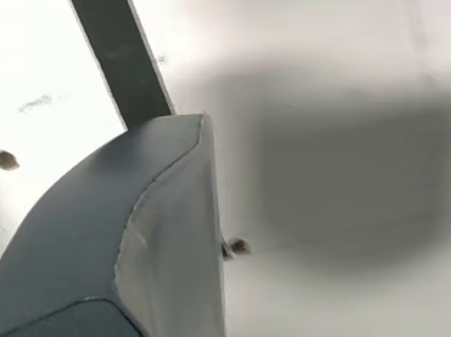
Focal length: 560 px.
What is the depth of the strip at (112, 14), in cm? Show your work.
Actual span ≈ 2.0 cm
Edges: (82, 27), (132, 6)
Span in pixels = √((132 − 82)² + (27 − 6)²) = 54 px
Distance = focal length × actual span ÷ span in pixels = 560 × 2.0 ÷ 54 = 20.7 cm
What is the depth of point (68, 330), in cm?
7.1
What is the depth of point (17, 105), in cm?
21.4
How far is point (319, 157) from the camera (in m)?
0.22
